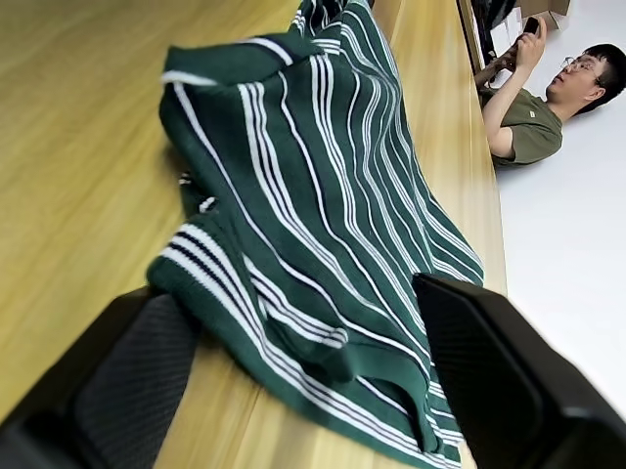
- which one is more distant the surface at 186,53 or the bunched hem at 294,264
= bunched hem at 294,264
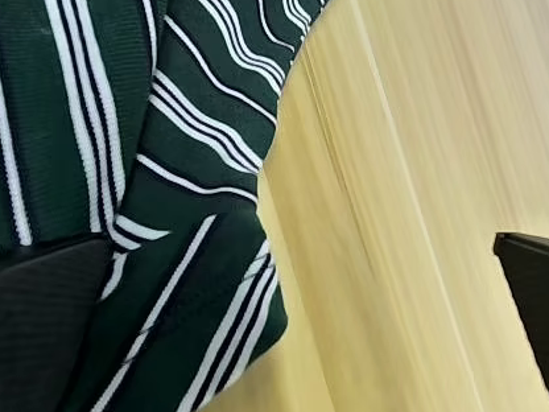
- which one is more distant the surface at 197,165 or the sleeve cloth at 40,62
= surface at 197,165
